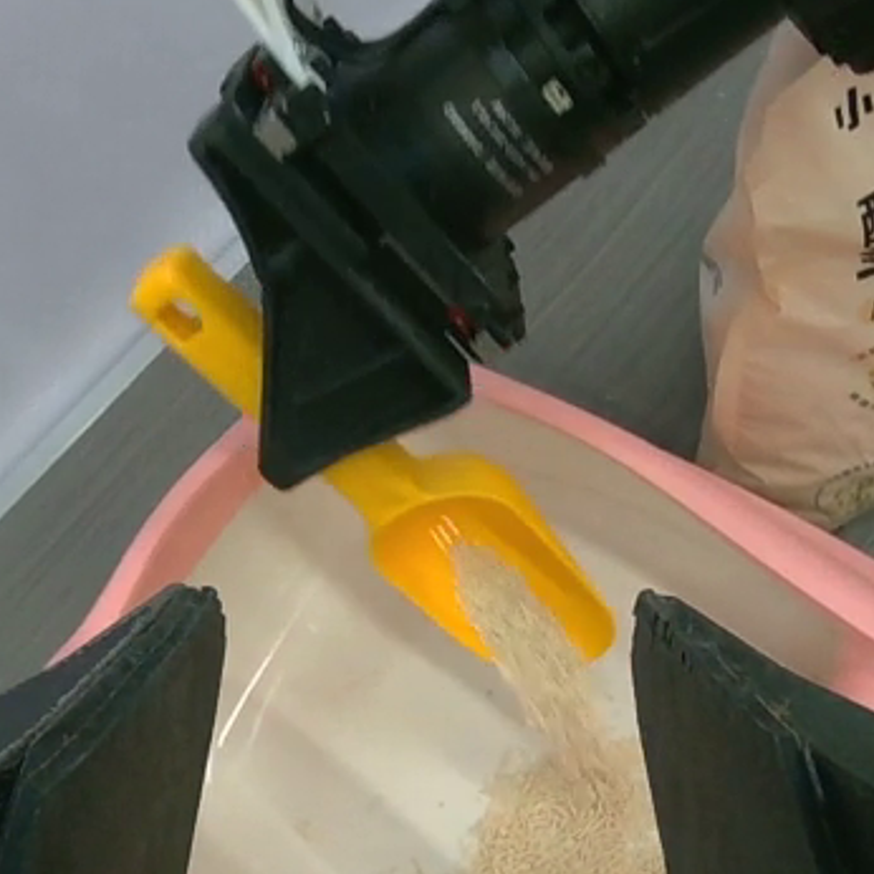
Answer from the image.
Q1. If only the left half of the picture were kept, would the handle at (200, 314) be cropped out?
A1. no

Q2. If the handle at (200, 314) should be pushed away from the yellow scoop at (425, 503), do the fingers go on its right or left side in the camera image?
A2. right

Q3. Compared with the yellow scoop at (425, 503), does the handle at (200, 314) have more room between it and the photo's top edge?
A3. no

